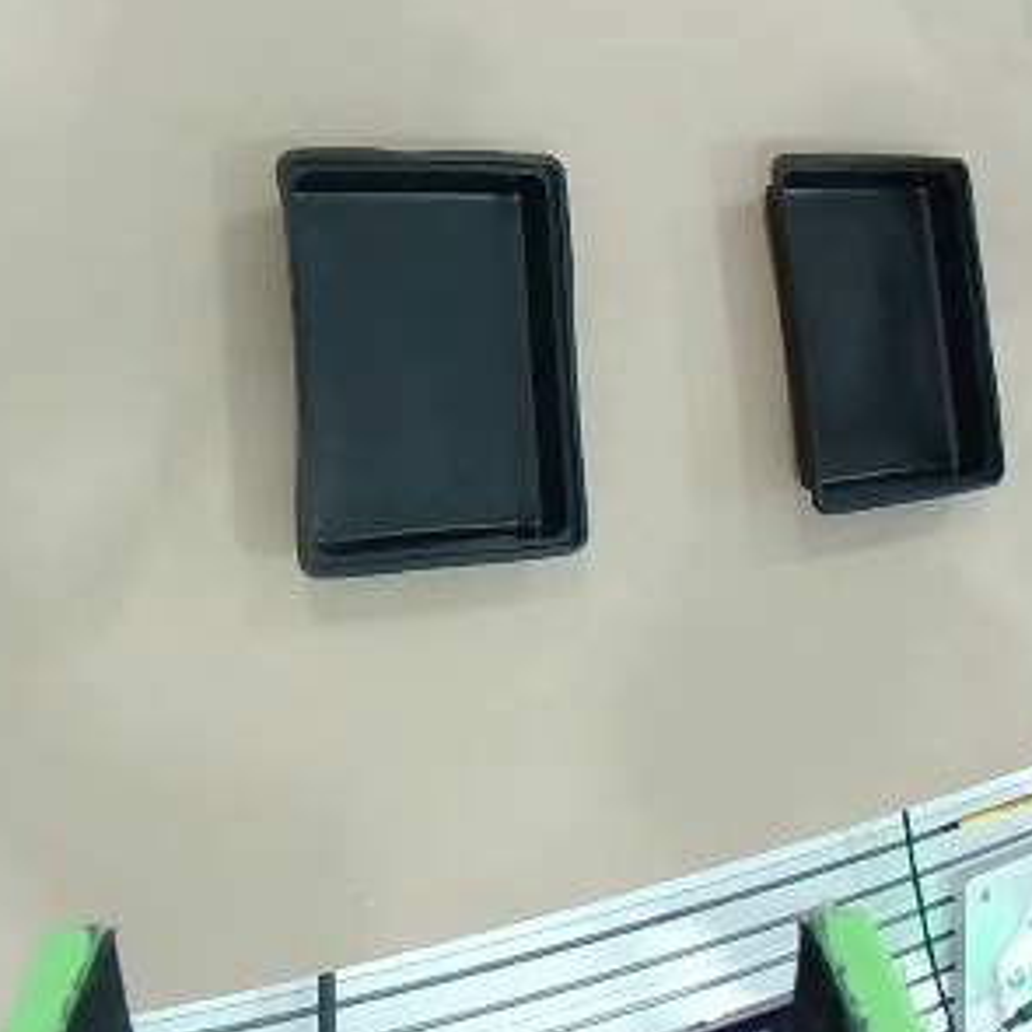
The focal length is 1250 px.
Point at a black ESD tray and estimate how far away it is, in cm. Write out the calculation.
Position in the image: (432, 271)
Edges: (424, 156), (443, 565)
Size in the image = sqrt((443 - 424)**2 + (565 - 156)**2) = 409 px
True size ~ 19.0 cm
Depth = focal length * true size / size in the image = 1250 * 19.0 / 409 = 58.1 cm
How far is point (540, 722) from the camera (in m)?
0.621
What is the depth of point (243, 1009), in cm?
71.6
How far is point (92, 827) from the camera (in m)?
0.551
